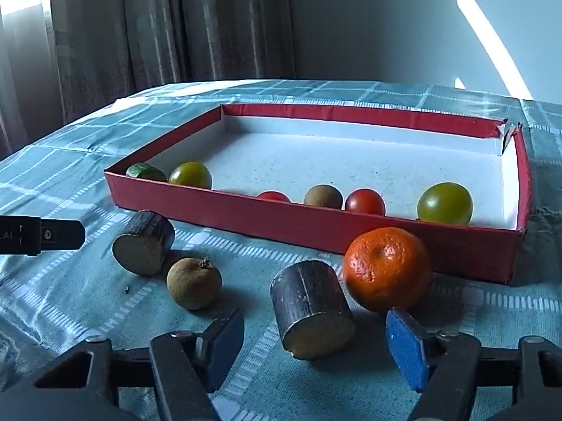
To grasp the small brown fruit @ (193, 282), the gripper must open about 1.2 inches.
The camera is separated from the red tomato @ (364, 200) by 9.7 inches.
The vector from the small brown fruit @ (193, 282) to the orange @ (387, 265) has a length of 3.9 inches.
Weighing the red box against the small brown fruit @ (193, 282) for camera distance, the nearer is the small brown fruit.
